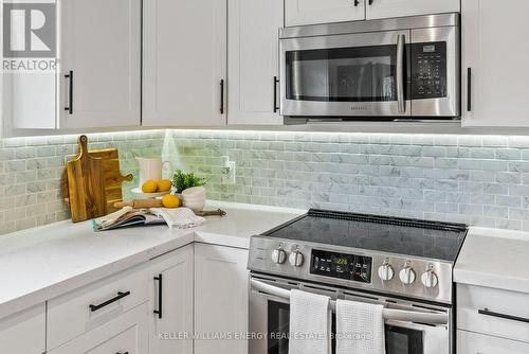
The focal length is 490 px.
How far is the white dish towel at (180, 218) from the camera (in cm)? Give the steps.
Edge pixels: (149, 209), (205, 219)
True span: about 25.8 cm
Span in the image = sqrt((205 - 149)^2 + (219 - 209)^2) = 57 px
Distance = focal length * true span / span in the image = 490 * 25.8 / 57 = 221.8 cm
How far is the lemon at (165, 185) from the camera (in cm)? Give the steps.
Edge pixels: (157, 185), (172, 185)
True span: about 7.9 cm
Span in the image = 172 - 157 = 15 px
Distance = focal length * true span / span in the image = 490 * 7.9 / 15 = 258.1 cm
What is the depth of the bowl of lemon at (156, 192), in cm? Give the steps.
Edge pixels: (131, 190), (172, 187)
True span: about 21.2 cm
Span in the image = sqrt((172 - 131)^2 + (190 - 187)^2) = 41 px
Distance = focal length * true span / span in the image = 490 * 21.2 / 41 = 253.4 cm
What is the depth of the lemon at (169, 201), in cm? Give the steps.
Edge pixels: (161, 201), (180, 201)
True span: about 9.7 cm
Span in the image = 180 - 161 = 19 px
Distance = focal length * true span / span in the image = 490 * 9.7 / 19 = 250.2 cm
